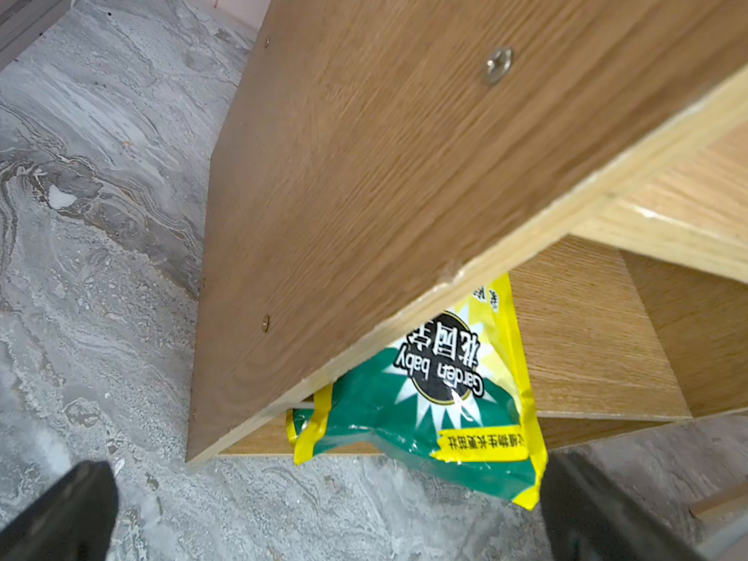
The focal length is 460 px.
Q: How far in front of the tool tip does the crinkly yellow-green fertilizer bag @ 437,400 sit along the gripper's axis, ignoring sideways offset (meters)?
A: 0.077 meters
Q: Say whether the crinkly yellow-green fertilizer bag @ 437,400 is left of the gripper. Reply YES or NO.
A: NO
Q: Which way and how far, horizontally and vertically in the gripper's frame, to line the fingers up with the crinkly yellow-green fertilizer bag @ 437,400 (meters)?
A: 0.046 meters right, then 0.065 meters down
